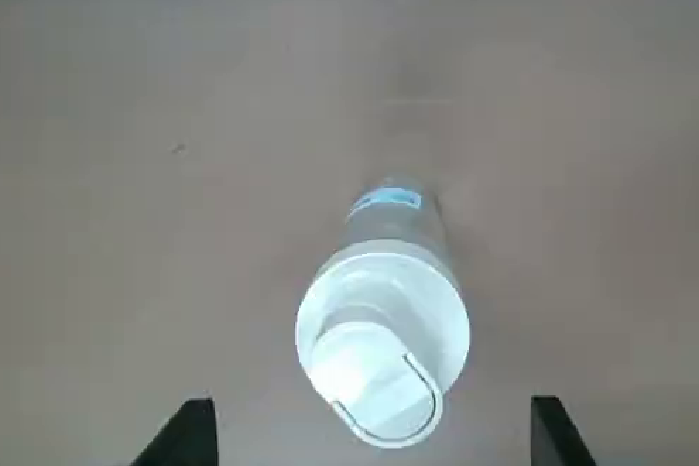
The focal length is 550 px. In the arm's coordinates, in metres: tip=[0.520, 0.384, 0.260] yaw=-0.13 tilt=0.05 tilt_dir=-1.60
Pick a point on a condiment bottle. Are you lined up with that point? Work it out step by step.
Condiment bottle: pixel (383, 336)
Spot straight below the gripper: (378, 402)
Gap right in the picture ≈ 0.002 m
Gap up in the picture ≈ 0.020 m
Picture right, in the arm's axes = (cos(yaw), sin(yaw)) = (cos(-0.13), sin(-0.13)) = (0.992, -0.130)
Picture up, in the arm's axes = (-sin(yaw), cos(yaw)) = (0.130, 0.992)
Move = gap right * picture right + gap up * picture up = 0.002 * (0.992, -0.130) + 0.020 * (0.130, 0.992) = (0.005, 0.020) m
Goal = tip + move = (0.520, 0.384) + (0.005, 0.020) = (0.525, 0.404) m
Distance to move = sqrt(0.005^2 + 0.020^2) = 0.021 m
Lined up (within 0.02 m)? 0.021 >= 0.02, so no
